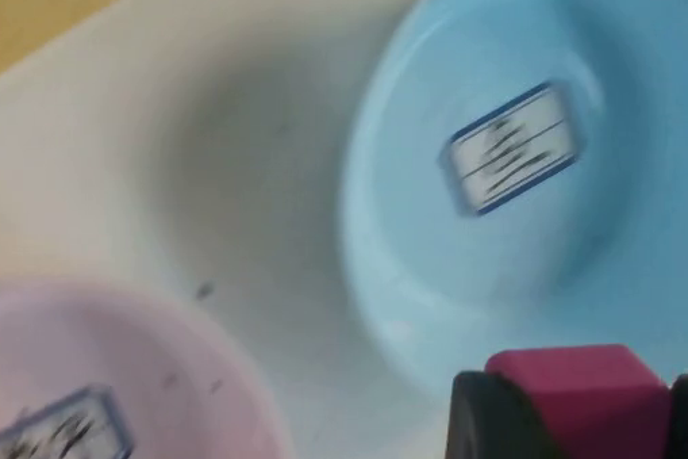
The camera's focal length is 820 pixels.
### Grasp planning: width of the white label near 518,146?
2.6 centimeters.

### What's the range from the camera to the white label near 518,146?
23.9 centimeters.

